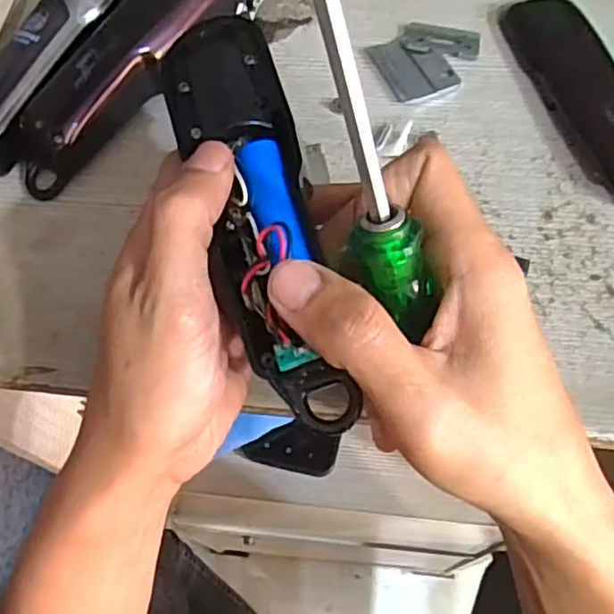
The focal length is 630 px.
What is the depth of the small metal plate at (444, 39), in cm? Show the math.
Opposite edges: (399, 32), (479, 48)
Real size: about 4.8 cm
Apparent size = sqrt((479 - 399)^2 + (48 - 32)^2) = 82 px
Distance from the camera = focal length * real size / apparent size = 630 * 4.8 / 82 = 36.9 cm
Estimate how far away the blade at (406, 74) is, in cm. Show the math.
Opposite edges: (364, 49), (460, 82)
Real size: about 5.7 cm
Apparent size = sqrt((460 - 364)^2 + (82 - 49)^2) = 102 px
Distance from the camera = focal length * real size / apparent size = 630 * 5.7 / 102 = 35.2 cm
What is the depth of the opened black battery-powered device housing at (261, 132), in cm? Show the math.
Opposite edges: (210, 18), (321, 431)
Real size: about 15.8 cm
Apparent size = sqrt((321 - 210)^2 + (431 - 18)^2) = 428 px
Distance from the camera = focal length * real size / apparent size = 630 * 15.8 / 428 = 23.3 cm
